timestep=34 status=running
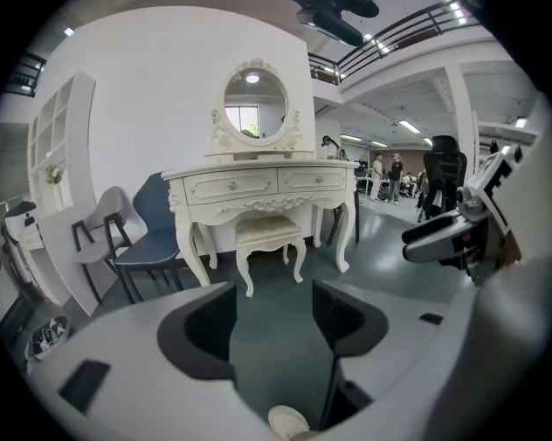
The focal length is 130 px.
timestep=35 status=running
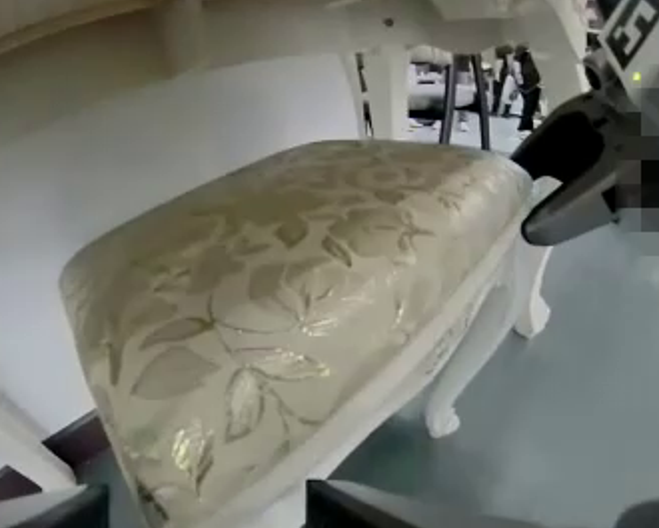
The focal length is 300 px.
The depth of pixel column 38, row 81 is 24 centimetres.
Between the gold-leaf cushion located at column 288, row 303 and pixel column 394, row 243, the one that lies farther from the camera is pixel column 394, row 243.
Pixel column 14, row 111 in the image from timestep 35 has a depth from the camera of 23 centimetres.
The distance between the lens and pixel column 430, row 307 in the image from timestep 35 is 12 centimetres.
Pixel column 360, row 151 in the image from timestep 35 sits 27 centimetres from the camera.
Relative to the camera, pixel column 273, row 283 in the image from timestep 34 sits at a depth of 80 centimetres.
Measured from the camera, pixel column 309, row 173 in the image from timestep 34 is 56 centimetres away.
